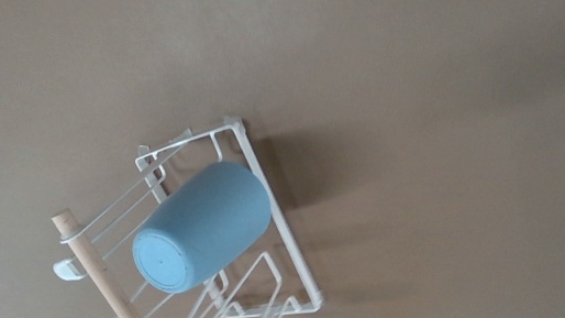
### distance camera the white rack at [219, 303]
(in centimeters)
About 54.0 cm.

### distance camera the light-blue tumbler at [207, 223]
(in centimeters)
About 29.9 cm.

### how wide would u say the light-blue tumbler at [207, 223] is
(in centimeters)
About 6.6 cm.

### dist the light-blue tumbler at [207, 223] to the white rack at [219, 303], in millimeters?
About 262 mm.

